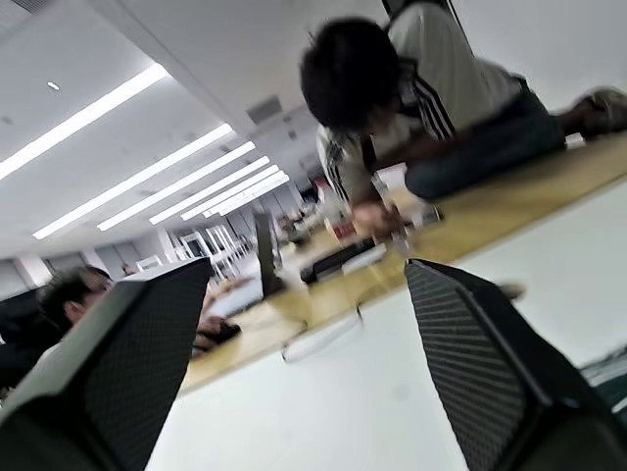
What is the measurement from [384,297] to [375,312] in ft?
0.131

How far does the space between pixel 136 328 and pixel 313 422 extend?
0.802 ft

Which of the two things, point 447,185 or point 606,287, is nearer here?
point 606,287

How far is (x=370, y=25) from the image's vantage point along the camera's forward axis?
62.2cm

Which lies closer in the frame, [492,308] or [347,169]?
[492,308]

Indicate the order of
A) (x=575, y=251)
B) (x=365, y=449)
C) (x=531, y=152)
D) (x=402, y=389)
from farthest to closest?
(x=531, y=152) → (x=575, y=251) → (x=402, y=389) → (x=365, y=449)

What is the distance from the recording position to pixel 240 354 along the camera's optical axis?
19.77 inches

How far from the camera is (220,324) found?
614 mm

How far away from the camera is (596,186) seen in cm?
43.7

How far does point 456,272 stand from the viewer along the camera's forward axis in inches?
3.01

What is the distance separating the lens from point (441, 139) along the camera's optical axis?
2.749ft

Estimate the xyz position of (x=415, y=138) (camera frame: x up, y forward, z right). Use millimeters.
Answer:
(332, 876, 301)

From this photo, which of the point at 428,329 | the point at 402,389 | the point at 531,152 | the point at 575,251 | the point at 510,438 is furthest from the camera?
the point at 531,152

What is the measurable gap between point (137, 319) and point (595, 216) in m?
0.481

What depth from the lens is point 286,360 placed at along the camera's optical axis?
1.311 ft

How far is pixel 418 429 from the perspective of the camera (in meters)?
0.208

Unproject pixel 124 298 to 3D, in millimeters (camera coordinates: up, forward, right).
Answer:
(-10, 65, -42)

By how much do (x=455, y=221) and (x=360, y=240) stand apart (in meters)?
0.216

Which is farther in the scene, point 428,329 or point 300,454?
point 300,454

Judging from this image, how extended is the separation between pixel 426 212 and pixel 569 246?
503mm

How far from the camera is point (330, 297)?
0.554 m

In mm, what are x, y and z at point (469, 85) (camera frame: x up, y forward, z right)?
(406, 730, 383)

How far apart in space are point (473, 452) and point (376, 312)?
343 mm
